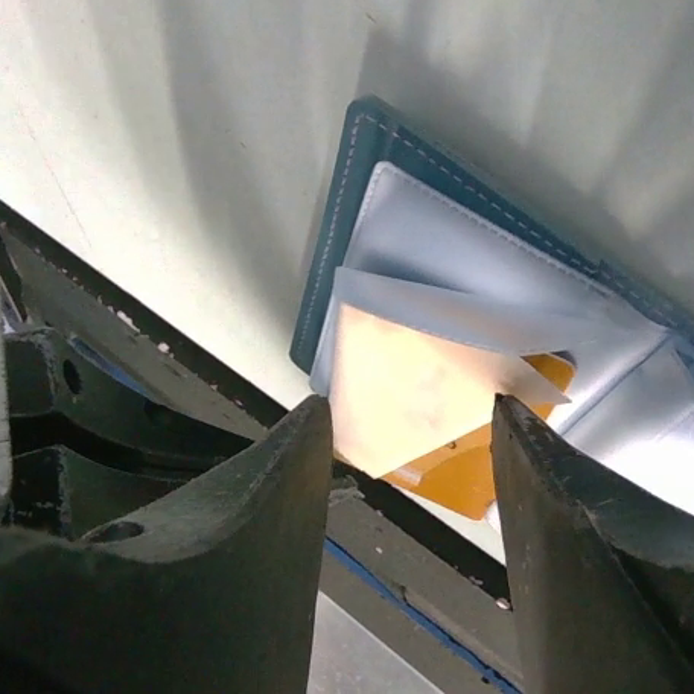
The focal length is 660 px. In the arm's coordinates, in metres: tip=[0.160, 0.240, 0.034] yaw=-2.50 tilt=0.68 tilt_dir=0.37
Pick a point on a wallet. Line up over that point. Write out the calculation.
Wallet: at (432, 253)
Going straight down, the gripper lands at: (432, 386)
Gap right in the picture ≈ -0.002 m
Gap up in the picture ≈ 0.035 m
Picture right, in the arm's axes = (cos(yaw), sin(yaw)) = (cos(-2.50), sin(-2.50)) = (-0.801, -0.598)
Picture up, in the arm's axes = (-sin(yaw), cos(yaw)) = (0.598, -0.801)
Move = gap right × picture right + gap up × picture up = -0.002 × (-0.801, -0.598) + 0.035 × (0.598, -0.801) = (0.023, -0.027) m
Goal = tip + move = (0.160, 0.240) + (0.023, -0.027) = (0.183, 0.213) m
Distance to move = √(0.023² + (-0.027)²) = 0.035 m
Lined up before moving (within 0.02 m)? 0.035 ≥ 0.02, so no
